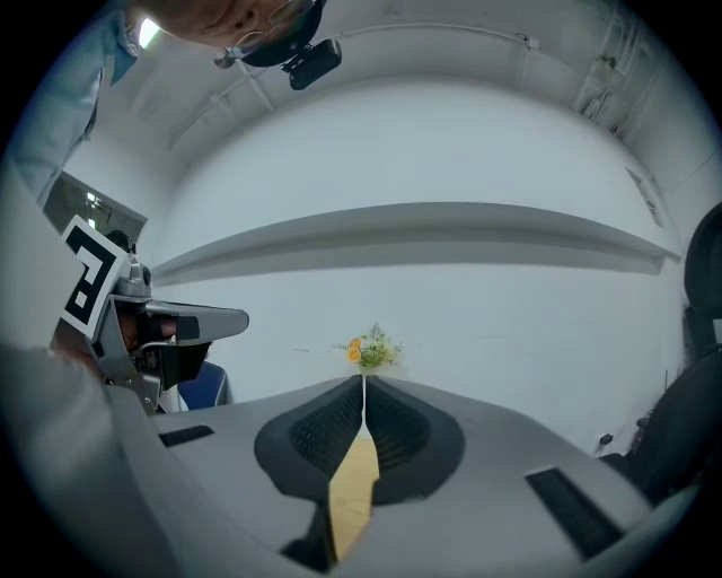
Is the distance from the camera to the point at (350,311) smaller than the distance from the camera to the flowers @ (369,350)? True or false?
false
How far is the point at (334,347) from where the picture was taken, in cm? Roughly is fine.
64 cm.
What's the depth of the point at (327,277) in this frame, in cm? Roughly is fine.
I'd estimate 72 cm.
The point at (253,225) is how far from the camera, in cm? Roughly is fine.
67 cm or so.
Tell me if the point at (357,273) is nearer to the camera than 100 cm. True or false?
true
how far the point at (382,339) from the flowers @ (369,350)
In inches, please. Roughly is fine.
Looks like 4 in.
